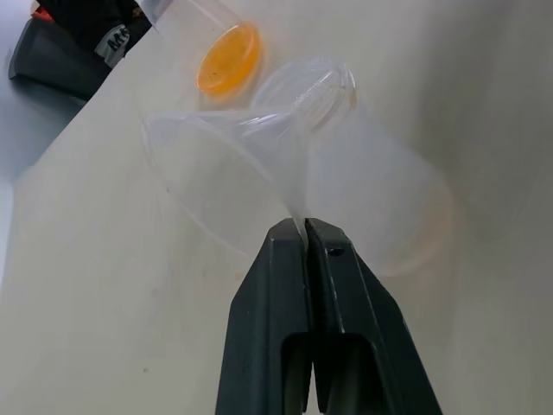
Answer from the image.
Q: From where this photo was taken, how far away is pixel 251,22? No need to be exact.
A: 14 inches.
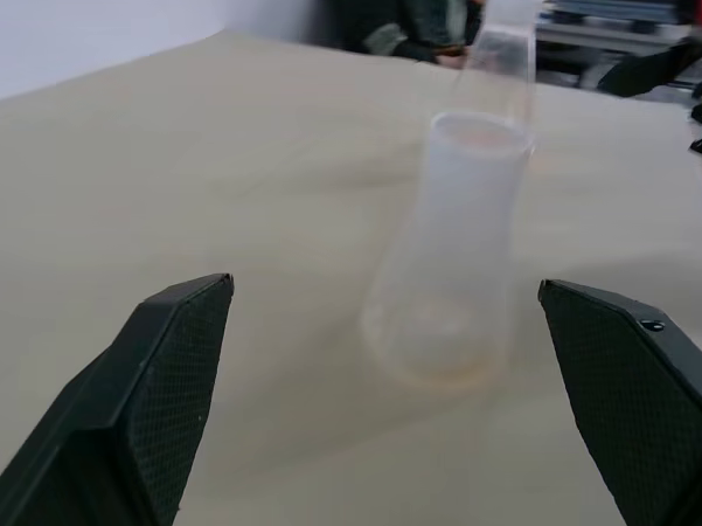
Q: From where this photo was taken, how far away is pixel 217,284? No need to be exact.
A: 4 inches.
